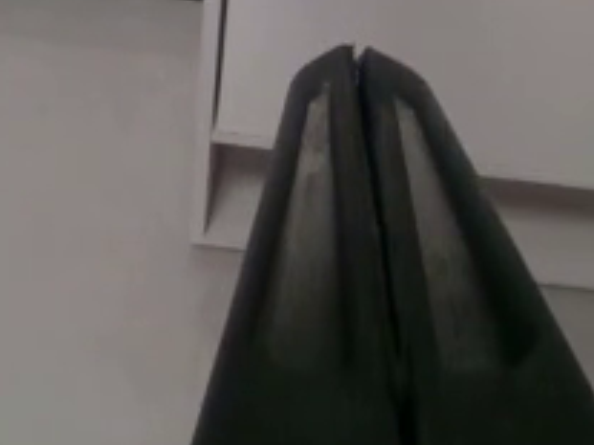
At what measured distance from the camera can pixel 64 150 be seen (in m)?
0.60

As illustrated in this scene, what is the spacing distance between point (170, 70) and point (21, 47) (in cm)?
10.3

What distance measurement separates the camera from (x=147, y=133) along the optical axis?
60.7 cm

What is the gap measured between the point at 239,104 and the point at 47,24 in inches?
9.84

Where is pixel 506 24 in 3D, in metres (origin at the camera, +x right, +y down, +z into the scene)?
(0.090, -0.087, 0.404)

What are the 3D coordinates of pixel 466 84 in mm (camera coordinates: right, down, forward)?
(78, -65, 436)

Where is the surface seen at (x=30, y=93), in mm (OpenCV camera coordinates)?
(-177, -86, 612)

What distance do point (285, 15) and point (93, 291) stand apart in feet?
0.76

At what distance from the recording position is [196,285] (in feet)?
1.86

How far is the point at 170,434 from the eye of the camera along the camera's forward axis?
1.712 feet

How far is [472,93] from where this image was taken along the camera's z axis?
442mm

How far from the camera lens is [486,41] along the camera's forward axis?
16.24 inches

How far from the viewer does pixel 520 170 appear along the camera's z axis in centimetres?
49.2

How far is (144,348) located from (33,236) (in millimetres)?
98

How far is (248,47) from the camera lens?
0.42 m

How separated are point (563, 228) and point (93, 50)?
1.089ft

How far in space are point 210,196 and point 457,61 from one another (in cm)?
18.6

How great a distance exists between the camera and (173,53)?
2.085ft
